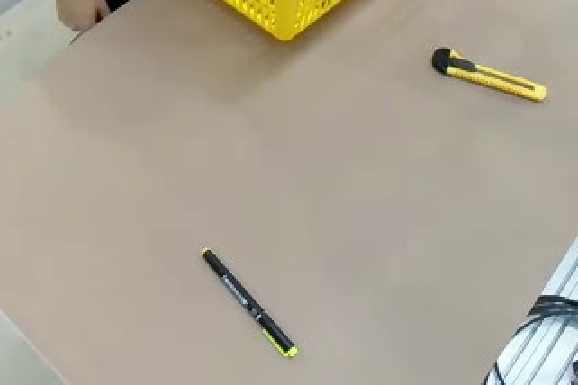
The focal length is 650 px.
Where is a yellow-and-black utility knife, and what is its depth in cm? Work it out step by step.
Location: (445, 62)
Edge pixels: (432, 55), (543, 99)
Size in pixels = √((543 − 432)² + (99 − 55)²) = 119 px
Actual size ≈ 14.4 cm
Distance = focal length × actual size ÷ size in pixels = 650 × 14.4 ÷ 119 = 78.7 cm
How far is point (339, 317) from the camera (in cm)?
61.4
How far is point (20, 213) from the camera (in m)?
0.620
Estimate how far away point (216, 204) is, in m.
0.652
